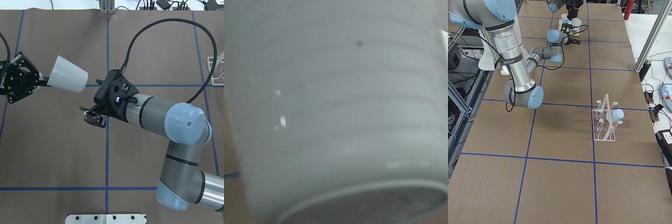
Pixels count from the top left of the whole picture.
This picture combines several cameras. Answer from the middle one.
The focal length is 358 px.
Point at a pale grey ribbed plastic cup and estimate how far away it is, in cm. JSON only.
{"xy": [336, 91], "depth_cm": 9.3}
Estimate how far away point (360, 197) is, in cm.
9.6
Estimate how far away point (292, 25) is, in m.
0.101
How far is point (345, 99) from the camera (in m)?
0.092
